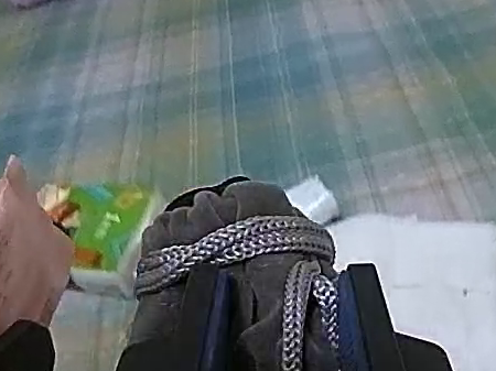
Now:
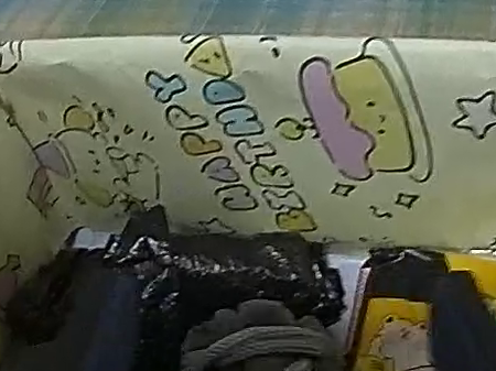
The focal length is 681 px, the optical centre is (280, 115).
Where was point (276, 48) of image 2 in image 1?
out of view
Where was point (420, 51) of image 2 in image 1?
out of view
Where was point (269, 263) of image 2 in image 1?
out of view
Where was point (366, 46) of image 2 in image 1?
out of view
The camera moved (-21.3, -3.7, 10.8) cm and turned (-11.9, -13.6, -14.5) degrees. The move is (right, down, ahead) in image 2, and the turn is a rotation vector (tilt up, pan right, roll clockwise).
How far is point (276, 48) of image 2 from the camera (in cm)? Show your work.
Match in image 1: out of view, so can't triangulate
Depth ≈ 17.7 cm
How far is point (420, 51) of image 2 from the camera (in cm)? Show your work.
Match in image 1: out of view, so can't triangulate
Depth ≈ 16.6 cm
